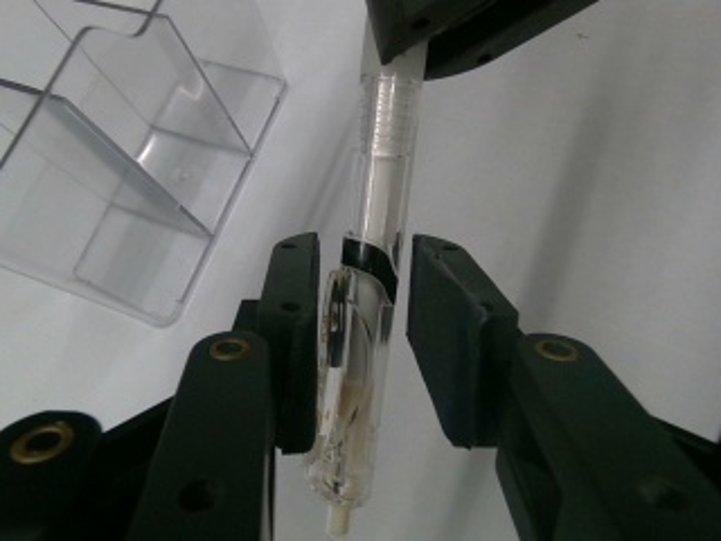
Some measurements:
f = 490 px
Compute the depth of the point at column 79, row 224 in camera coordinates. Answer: 13.2 cm
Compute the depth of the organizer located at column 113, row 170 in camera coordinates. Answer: 13.8 cm
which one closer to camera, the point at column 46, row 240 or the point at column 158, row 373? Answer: the point at column 46, row 240
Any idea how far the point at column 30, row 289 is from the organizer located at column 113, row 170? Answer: 11.4 cm
